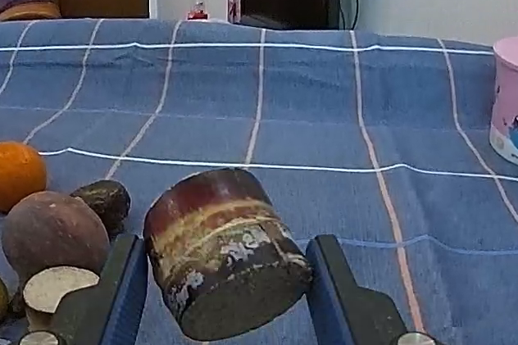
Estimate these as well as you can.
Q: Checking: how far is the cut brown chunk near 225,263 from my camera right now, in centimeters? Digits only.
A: 10.0
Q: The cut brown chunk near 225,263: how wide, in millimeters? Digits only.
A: 31
